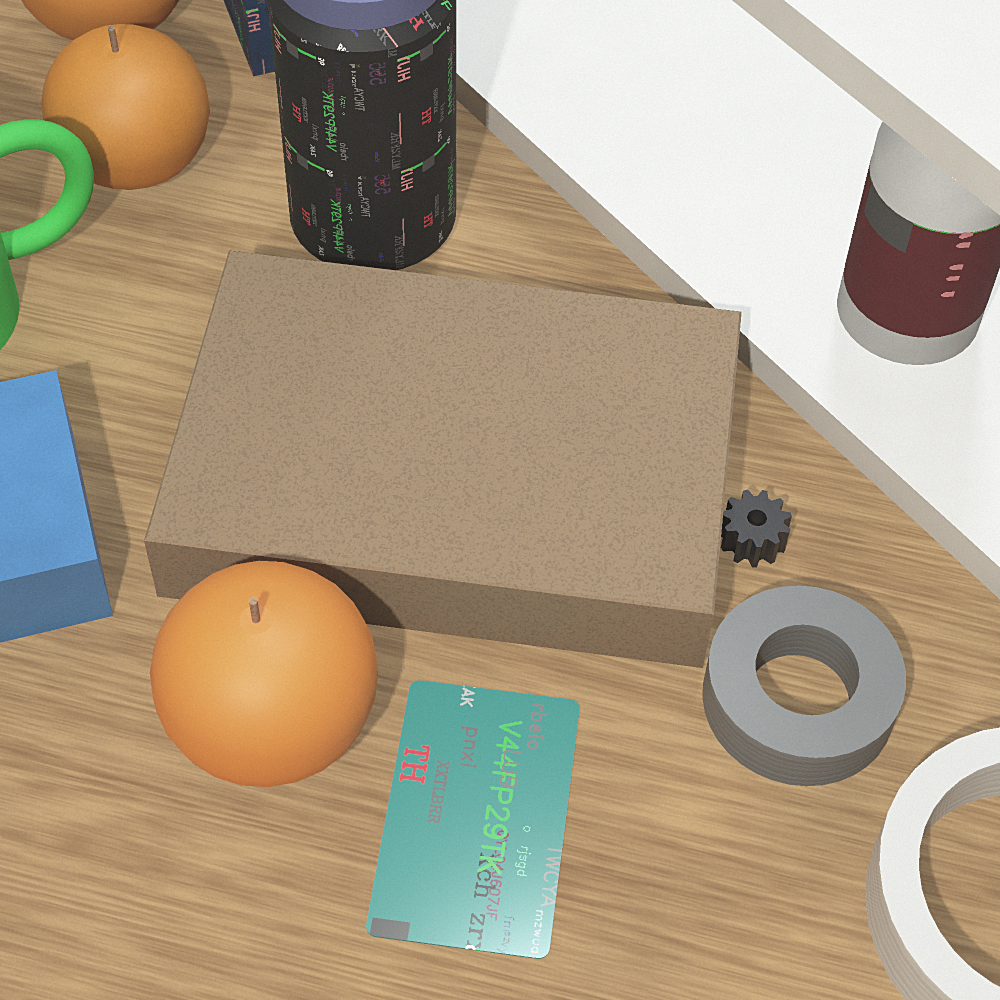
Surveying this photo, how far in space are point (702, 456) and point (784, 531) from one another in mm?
39

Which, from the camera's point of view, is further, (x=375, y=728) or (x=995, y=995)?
(x=375, y=728)

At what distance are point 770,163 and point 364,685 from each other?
27.9cm

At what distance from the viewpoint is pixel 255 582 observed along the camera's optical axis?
1.870 ft

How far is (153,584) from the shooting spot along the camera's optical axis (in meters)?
0.640

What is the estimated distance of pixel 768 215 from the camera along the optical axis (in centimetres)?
71.8

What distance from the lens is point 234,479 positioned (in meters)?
0.622

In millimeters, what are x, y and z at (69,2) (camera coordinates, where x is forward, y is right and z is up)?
(741, -163, 188)

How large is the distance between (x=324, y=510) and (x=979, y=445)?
22.2 centimetres

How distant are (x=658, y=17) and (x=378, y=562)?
0.950ft

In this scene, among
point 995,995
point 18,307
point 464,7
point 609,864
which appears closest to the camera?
point 995,995

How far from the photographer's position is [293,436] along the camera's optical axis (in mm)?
632

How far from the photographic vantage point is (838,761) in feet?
1.940

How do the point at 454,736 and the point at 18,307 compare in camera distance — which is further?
the point at 18,307

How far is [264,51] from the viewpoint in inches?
30.10

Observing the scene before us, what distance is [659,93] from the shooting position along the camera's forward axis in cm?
75.3

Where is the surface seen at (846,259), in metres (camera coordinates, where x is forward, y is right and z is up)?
(0.679, 0.120, 0.083)
